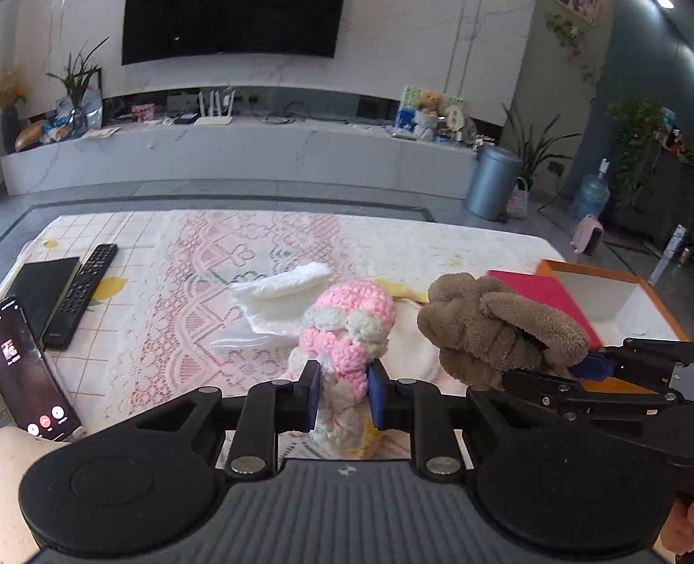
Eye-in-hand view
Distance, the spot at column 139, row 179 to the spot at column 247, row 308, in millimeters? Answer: 1670 millimeters
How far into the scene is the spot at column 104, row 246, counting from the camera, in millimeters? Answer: 446 millimeters
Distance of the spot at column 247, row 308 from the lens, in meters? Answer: 0.377 meters
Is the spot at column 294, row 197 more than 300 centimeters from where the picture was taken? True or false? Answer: False
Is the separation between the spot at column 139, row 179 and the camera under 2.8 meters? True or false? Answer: True
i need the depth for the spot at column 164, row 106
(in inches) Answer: 60.6 inches
